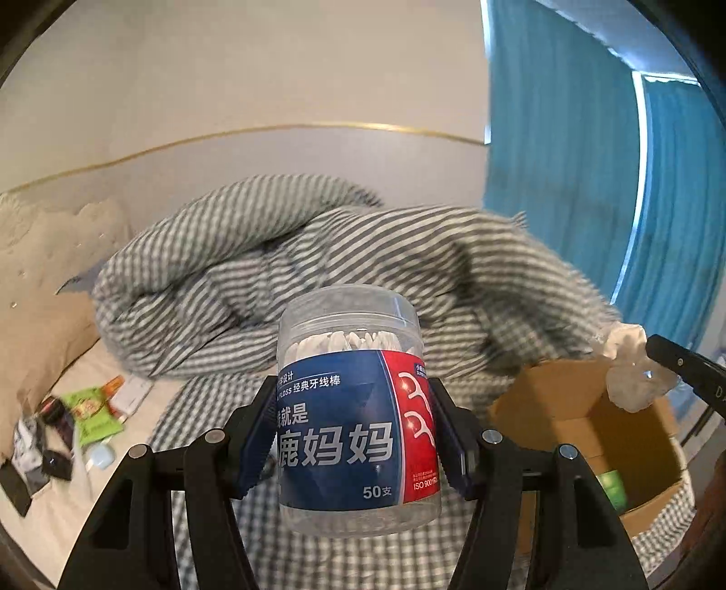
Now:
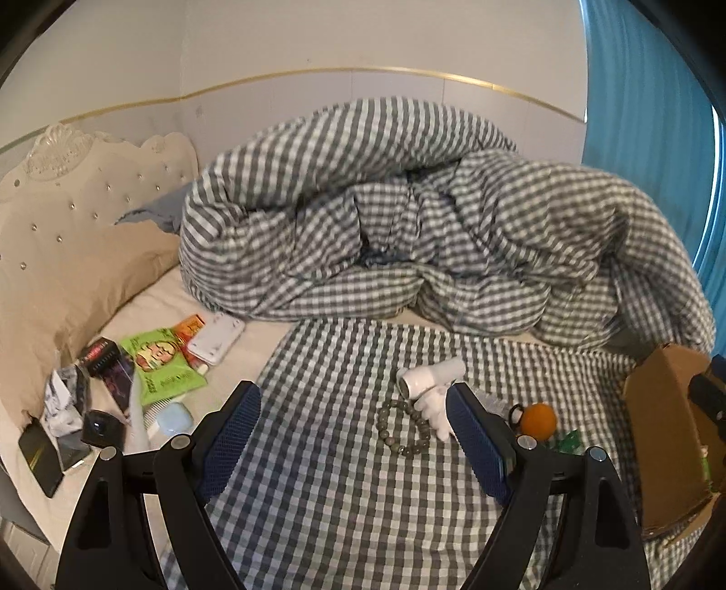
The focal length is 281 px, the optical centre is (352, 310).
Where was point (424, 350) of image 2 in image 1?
hidden
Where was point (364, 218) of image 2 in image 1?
[224, 292]
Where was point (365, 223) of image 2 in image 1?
[225, 295]
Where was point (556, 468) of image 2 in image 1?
on the gripper
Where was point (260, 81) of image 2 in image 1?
[177, 146]
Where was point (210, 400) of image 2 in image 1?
[126, 442]
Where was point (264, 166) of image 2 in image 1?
[139, 265]
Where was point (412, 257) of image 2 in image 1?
[268, 318]
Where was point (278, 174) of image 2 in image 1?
[148, 270]
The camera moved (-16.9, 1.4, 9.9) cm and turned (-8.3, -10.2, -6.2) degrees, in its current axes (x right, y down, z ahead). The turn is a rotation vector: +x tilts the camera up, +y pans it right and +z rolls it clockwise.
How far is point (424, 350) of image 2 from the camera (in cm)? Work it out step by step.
In image 1: hidden, so can't triangulate
Depth by eye ≈ 45.2 cm
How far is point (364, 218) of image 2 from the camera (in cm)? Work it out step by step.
In image 1: (224, 292)
Lens distortion: too large to triangulate
Depth by eye ≈ 43.4 cm
